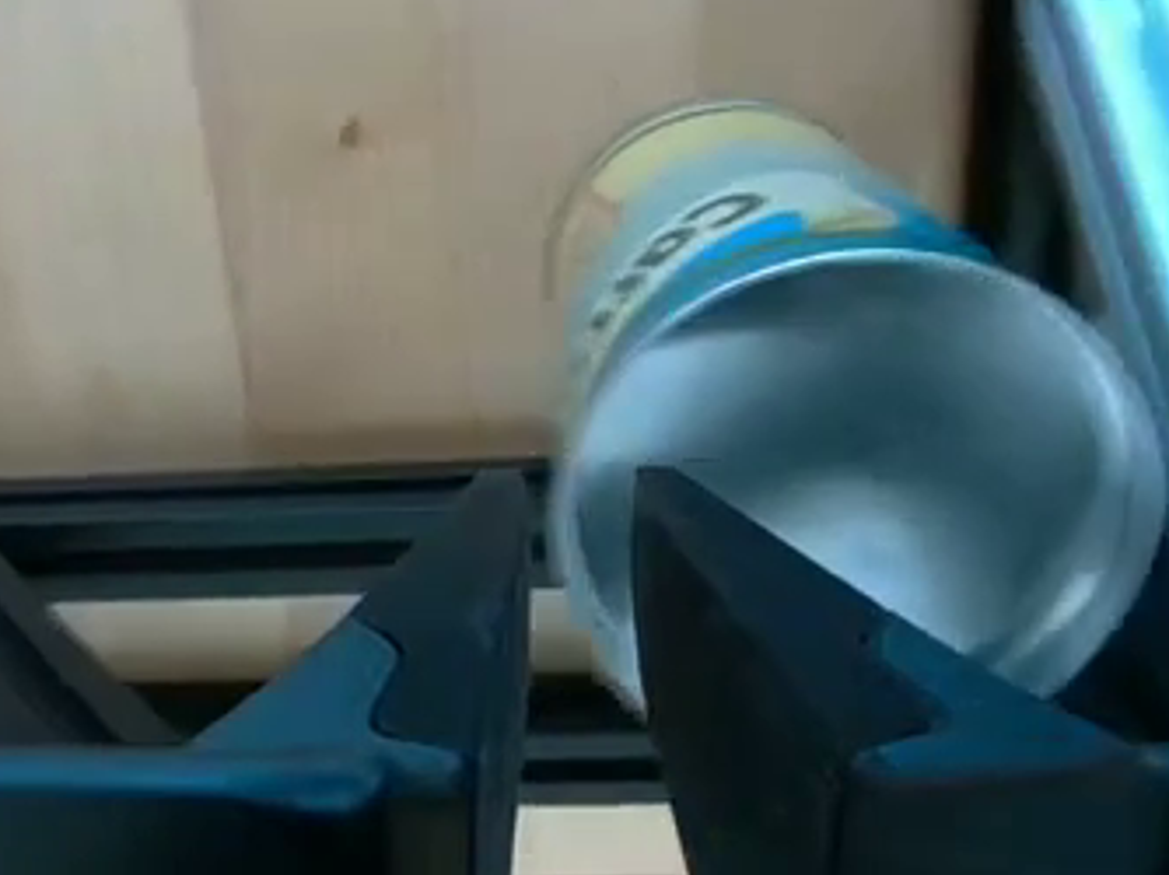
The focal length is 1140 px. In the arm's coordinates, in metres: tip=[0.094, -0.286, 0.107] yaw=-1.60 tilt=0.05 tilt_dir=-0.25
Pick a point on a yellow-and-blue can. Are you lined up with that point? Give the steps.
Yellow-and-blue can: pixel (838, 379)
Where the gripper would land: (551, 451)
Offset right in the picture ~ 0.031 m
Offset up in the picture ~ 0.009 m
Picture right, in the arm's axes = (cos(yaw), sin(yaw)) = (cos(-1.60), sin(-1.60)) = (-0.029, -1.000)
Picture up, in the arm's axes = (-sin(yaw), cos(yaw)) = (1.000, -0.029)
Move = offset right * picture right + offset up * picture up = 0.031 * (-0.029, -1.000) + 0.009 * (1.000, -0.029) = (0.008, -0.031) m
Goal = tip + move = (0.094, -0.286) + (0.008, -0.031) = (0.102, -0.317) m
Distance to move = sqrt(0.008**2 + (-0.031)**2) = 0.032 m
Lined up (within 0.02 m)? 0.032 >= 0.02, so no
